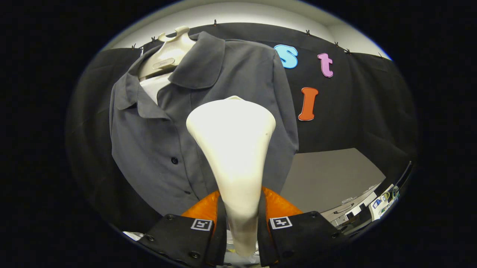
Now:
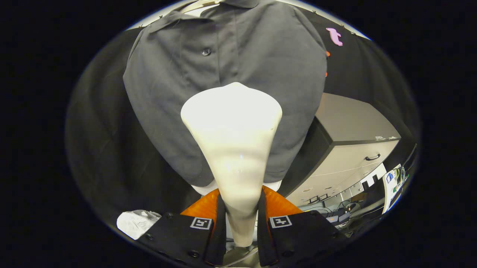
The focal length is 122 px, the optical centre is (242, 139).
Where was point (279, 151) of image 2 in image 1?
hidden
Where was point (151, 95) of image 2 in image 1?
[142, 180]
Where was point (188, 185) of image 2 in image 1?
hidden
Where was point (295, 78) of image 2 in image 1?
hidden
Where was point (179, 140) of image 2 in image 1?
[168, 208]
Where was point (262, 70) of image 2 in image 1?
hidden
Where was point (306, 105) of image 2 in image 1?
hidden
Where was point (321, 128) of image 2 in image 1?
hidden
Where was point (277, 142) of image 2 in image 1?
hidden
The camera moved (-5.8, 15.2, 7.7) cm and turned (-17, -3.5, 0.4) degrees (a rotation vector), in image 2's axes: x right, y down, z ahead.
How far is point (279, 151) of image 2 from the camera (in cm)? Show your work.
Same point in image 1: hidden, so can't triangulate
Depth by eye ≈ 29.1 cm
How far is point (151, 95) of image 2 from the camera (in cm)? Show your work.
Same point in image 1: (142, 180)
Lens distortion: too large to triangulate
Depth by eye ≈ 17.9 cm
